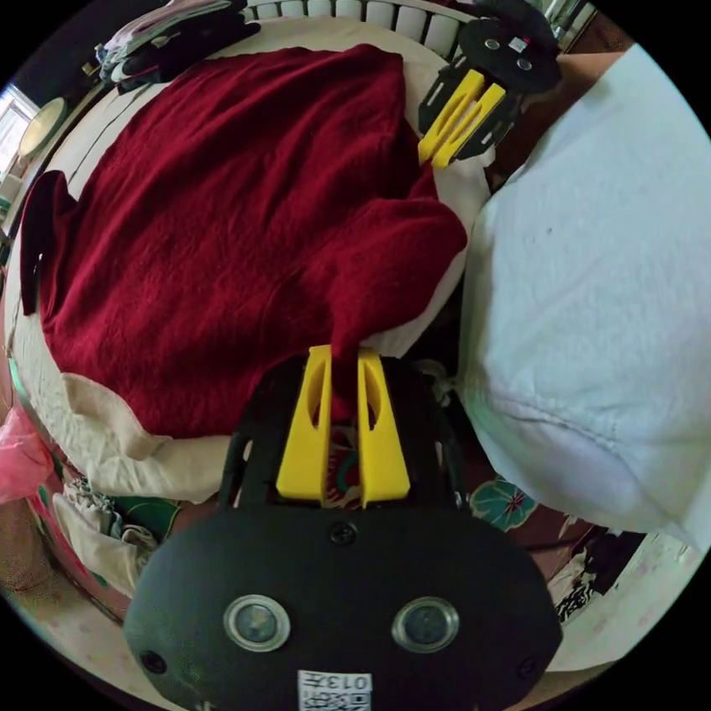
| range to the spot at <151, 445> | 179 mm. |
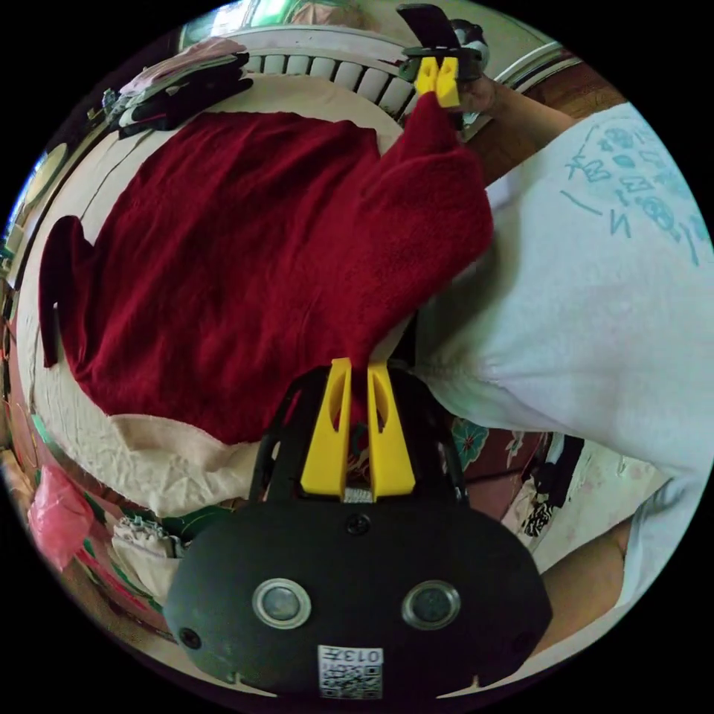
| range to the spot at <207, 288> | 218 mm. |
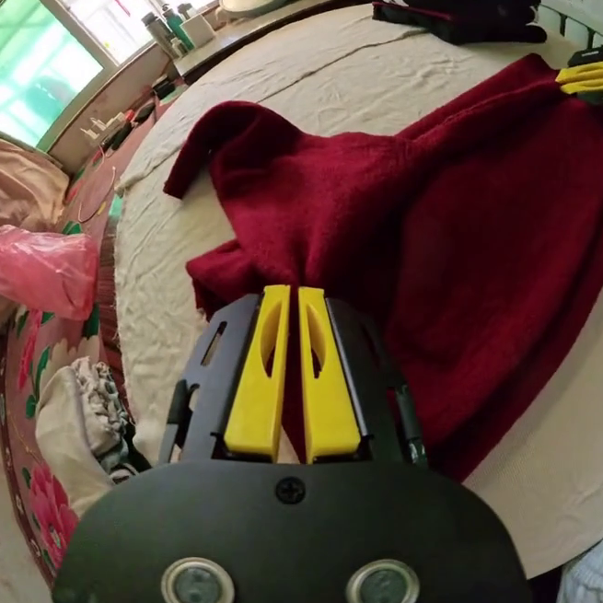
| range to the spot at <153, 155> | 515 mm. |
